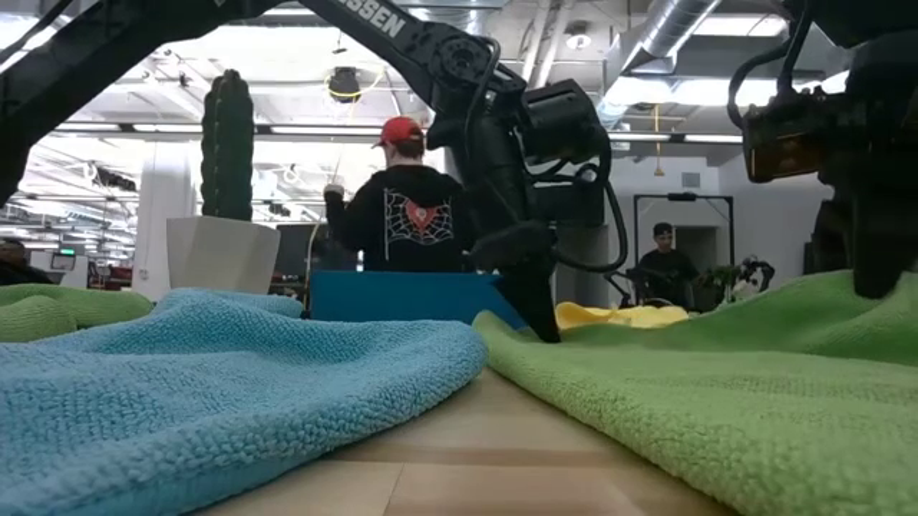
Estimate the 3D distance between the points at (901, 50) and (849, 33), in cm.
8.9
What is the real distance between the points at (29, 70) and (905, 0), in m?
0.608
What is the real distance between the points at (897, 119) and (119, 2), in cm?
56.0
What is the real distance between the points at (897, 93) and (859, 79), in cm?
3.6
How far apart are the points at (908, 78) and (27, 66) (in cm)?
57.7
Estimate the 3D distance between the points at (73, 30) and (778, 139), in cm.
53.6
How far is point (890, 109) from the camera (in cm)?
27.2
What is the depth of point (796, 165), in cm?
32.0
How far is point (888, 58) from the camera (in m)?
0.220
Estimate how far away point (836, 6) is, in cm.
27.7
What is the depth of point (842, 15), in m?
0.280
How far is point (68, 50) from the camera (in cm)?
37.9
